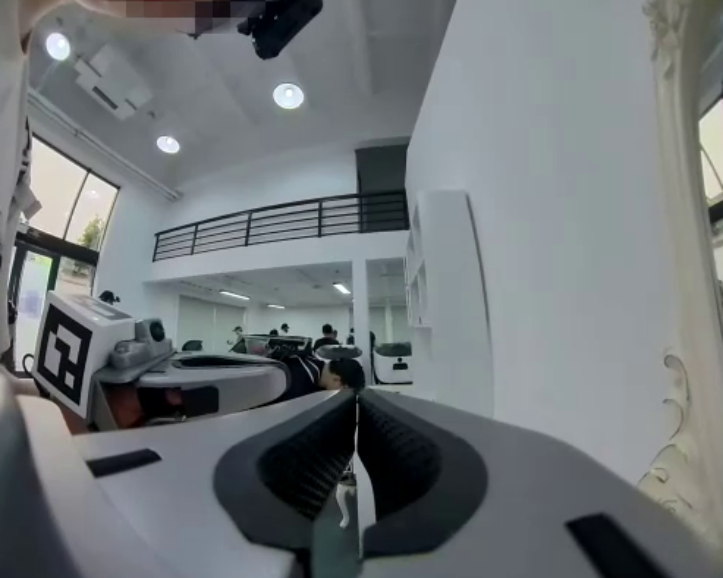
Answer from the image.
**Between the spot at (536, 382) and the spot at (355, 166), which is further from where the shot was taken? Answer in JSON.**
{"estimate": "spot at (355, 166)"}

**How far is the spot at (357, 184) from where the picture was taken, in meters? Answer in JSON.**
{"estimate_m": 3.91}

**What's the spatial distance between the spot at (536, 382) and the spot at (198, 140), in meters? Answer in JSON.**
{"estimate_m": 6.31}

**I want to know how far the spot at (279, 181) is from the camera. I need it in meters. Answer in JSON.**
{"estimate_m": 4.18}

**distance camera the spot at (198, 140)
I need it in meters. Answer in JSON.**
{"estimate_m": 3.69}

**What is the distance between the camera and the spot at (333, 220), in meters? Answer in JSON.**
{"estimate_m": 3.80}

